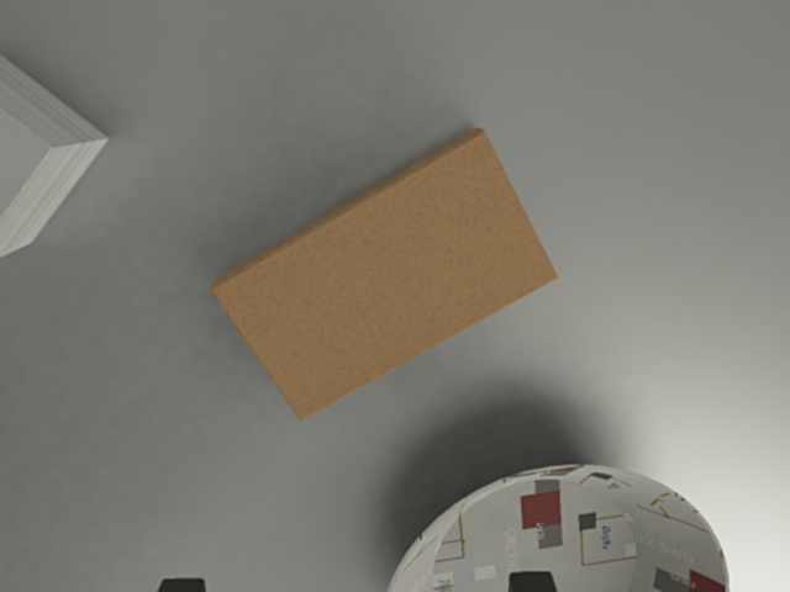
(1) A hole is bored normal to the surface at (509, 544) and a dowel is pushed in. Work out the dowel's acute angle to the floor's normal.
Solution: 0 deg
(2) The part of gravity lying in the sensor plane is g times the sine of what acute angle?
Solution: 17 deg
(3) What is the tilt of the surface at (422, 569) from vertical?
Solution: 39 deg
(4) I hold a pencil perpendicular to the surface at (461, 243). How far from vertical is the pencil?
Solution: 0 deg
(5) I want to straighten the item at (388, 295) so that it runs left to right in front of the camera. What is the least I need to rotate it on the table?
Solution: 29 deg
